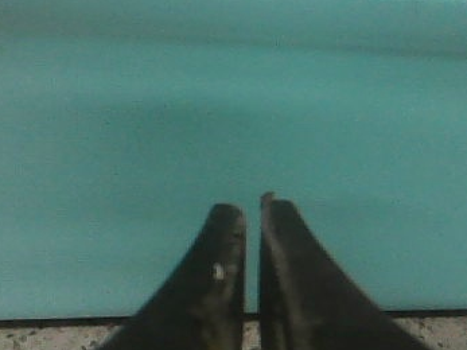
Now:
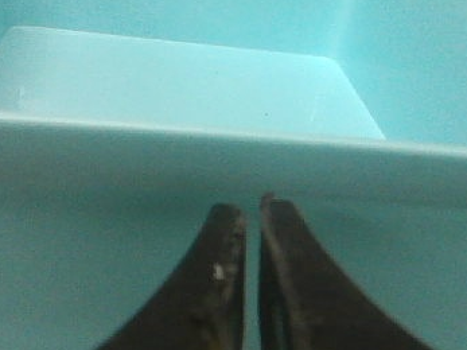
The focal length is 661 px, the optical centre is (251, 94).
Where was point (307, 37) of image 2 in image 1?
out of view
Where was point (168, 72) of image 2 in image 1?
out of view
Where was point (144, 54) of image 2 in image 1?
out of view
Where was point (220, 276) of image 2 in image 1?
on the gripper
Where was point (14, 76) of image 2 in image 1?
out of view
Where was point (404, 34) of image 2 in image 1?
out of view
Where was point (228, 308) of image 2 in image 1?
on the gripper
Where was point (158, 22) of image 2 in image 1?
out of view
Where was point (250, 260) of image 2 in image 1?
on the gripper
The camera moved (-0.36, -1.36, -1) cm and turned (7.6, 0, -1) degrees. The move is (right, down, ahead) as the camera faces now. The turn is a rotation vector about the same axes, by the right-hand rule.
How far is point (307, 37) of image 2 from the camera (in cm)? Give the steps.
In image 1: out of view, so can't triangulate
Depth by eye ≈ 44.2 cm
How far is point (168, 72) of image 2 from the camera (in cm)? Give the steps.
In image 1: out of view, so can't triangulate
Depth by eye ≈ 39.3 cm
